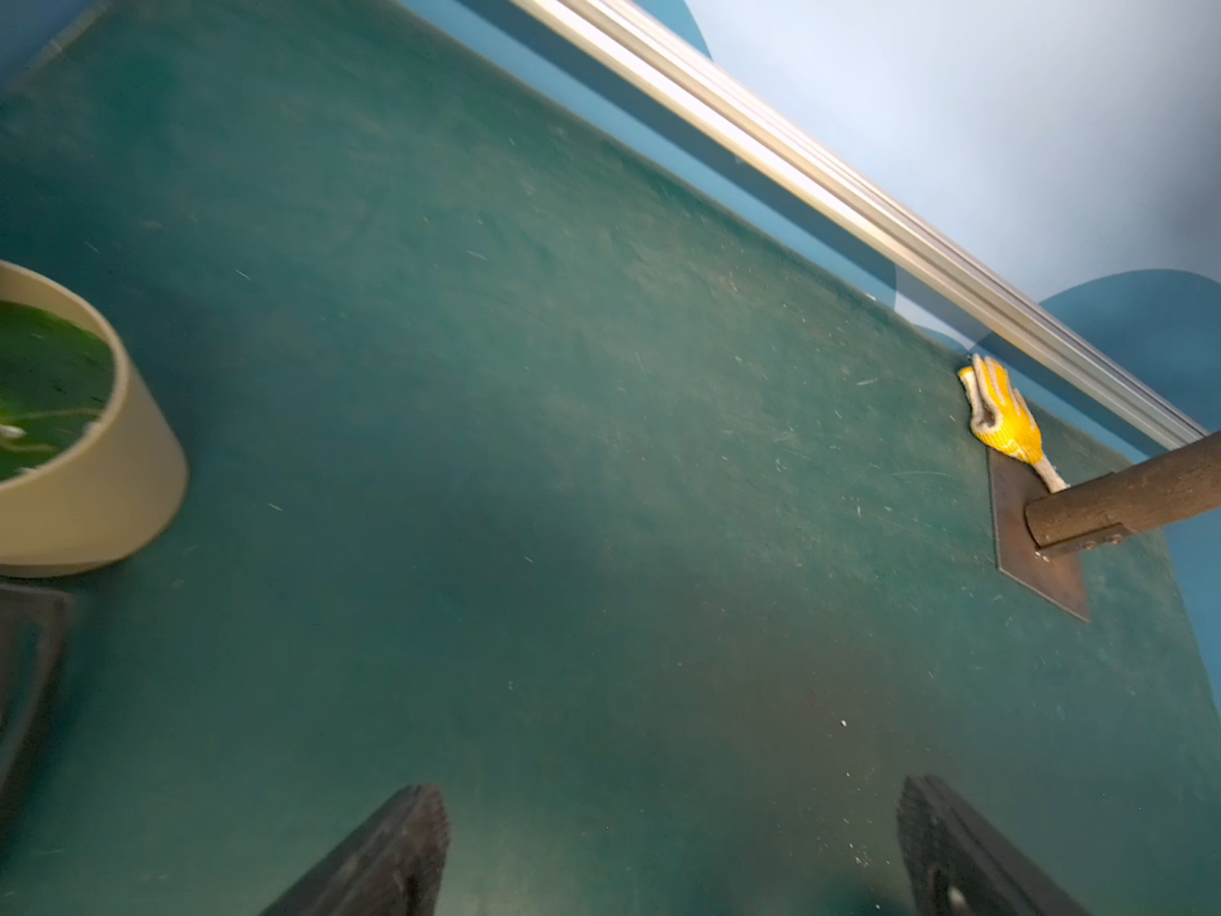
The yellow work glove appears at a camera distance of five hundred thirty-one millimetres.
